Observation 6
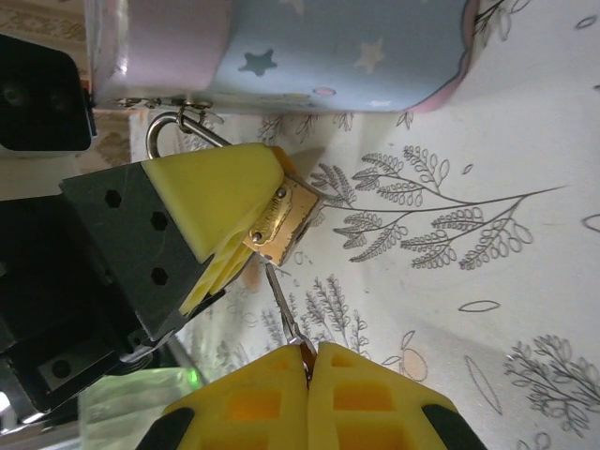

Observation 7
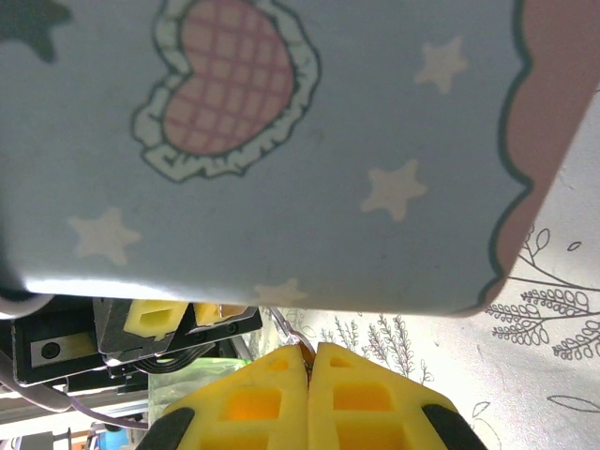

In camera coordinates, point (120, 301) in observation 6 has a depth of 127 mm.
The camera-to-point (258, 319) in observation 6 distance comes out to 202 mm.
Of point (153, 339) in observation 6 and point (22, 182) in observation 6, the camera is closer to point (153, 339) in observation 6.
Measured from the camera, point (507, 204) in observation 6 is 81 mm away.
